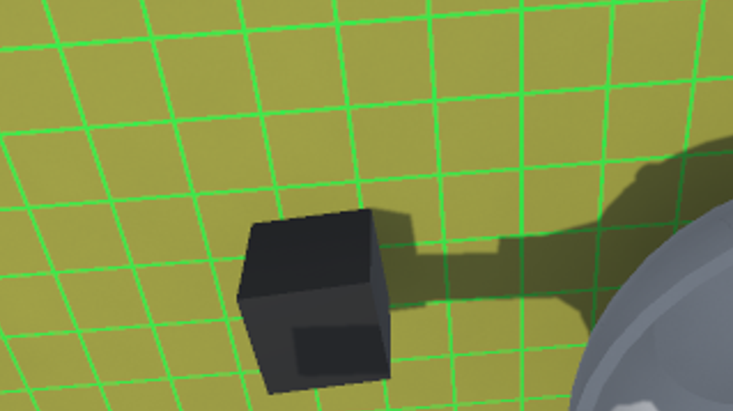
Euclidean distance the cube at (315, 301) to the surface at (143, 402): 0.07 m
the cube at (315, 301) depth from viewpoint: 0.15 m
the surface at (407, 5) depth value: 0.15 m
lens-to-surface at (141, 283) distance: 0.18 m
